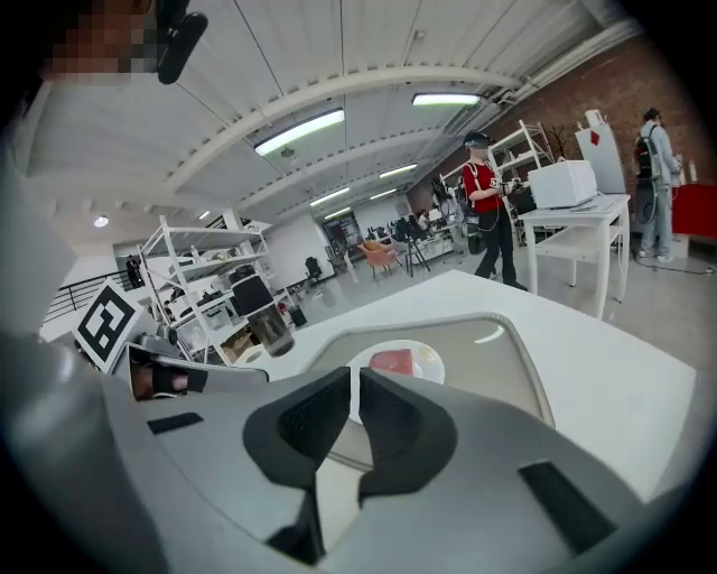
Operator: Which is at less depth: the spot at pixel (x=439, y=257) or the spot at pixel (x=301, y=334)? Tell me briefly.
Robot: Should be the spot at pixel (x=301, y=334).
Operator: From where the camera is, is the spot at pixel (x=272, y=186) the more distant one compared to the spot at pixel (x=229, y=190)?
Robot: yes
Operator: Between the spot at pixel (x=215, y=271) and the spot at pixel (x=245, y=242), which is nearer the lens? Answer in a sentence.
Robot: The spot at pixel (x=215, y=271) is closer.
